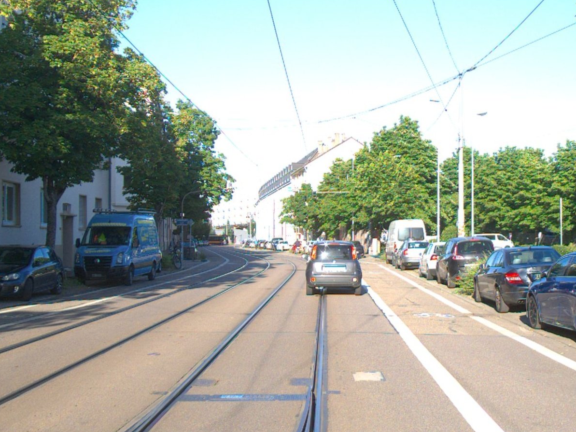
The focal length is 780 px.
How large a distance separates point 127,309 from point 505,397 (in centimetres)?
1241

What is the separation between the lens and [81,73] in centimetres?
2433

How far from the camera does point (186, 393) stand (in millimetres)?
8243

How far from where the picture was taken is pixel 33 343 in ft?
40.8

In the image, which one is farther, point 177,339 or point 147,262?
point 147,262

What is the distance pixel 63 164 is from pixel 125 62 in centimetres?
422

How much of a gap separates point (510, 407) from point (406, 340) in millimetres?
5068

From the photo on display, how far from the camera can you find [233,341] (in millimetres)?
12627

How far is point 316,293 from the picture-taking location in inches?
925

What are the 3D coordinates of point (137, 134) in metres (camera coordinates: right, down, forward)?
(-5.30, -2.74, 28.12)

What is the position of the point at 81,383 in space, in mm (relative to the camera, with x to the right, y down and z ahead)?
(-2296, 1783, 8845)

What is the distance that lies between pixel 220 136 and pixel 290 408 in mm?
71693

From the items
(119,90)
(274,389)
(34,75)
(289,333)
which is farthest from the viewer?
(119,90)

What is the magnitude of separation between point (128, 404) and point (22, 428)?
117 centimetres

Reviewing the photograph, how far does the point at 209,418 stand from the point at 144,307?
12742mm

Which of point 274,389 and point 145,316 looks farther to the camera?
point 145,316

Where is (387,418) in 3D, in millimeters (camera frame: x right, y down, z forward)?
(893, 1736, 6912)

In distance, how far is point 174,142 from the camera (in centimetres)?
4451

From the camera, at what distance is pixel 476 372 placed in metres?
9.41

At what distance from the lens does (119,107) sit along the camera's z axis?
84.8 feet

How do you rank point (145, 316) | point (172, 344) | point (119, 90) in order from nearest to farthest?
point (172, 344) → point (145, 316) → point (119, 90)

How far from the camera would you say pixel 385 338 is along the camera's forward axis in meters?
12.7

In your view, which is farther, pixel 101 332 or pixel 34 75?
pixel 34 75
